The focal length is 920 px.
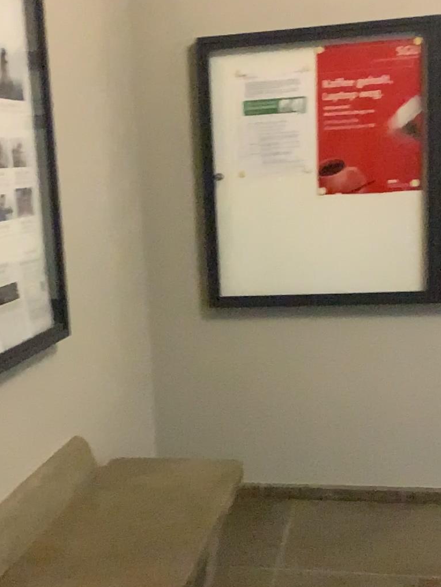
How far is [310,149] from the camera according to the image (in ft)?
12.6

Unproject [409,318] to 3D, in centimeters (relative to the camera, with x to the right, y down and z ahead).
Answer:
(79, 10, 387)

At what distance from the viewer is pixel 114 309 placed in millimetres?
3619

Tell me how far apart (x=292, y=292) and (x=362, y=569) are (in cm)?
120

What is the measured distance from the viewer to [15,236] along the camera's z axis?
2622mm

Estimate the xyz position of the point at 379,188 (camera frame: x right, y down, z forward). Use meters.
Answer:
(0.65, -0.43, 3.81)

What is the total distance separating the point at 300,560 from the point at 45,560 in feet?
4.14

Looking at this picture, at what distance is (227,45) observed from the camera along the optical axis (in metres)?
3.84

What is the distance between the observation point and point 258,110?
12.6 ft

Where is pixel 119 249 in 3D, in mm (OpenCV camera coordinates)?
(-411, -180, 3711)

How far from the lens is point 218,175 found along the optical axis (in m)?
3.92

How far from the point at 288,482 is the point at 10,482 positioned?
1778 millimetres

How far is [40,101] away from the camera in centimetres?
280

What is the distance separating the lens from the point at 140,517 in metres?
2.73

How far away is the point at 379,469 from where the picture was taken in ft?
13.1
